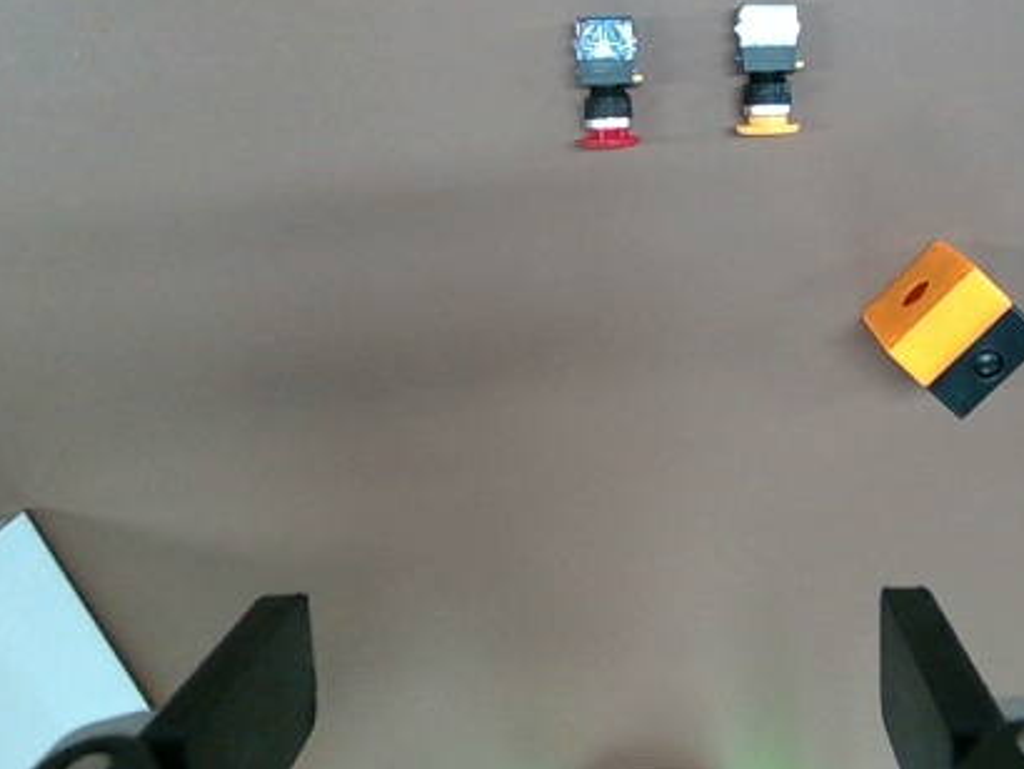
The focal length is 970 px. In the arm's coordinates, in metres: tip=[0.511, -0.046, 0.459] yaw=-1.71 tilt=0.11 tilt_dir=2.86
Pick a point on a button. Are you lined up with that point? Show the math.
Button: pixel (605, 83)
Where the gripper would land: (646, 188)
Gap right in the image ≈ -0.022 m
Gap up in the image ≈ 0.067 m
Image right, in the arm's axes = (cos(yaw), sin(yaw)) = (cos(-1.71), sin(-1.71)) = (-0.139, -0.990)
Image up, in the arm's axes = (-sin(yaw), cos(yaw)) = (0.990, -0.139)
Move = gap right × image right + gap up × image up = -0.022 × (-0.139, -0.990) + 0.067 × (0.990, -0.139) = (0.069, 0.012) m
New position = tip + move = (0.511, -0.046) + (0.069, 0.012) = (0.580, -0.034) m
Distance to move = √(0.069² + 0.012²) = 0.070 m
Lined up (within 0.02 m)? 0.070 ≥ 0.02, so no
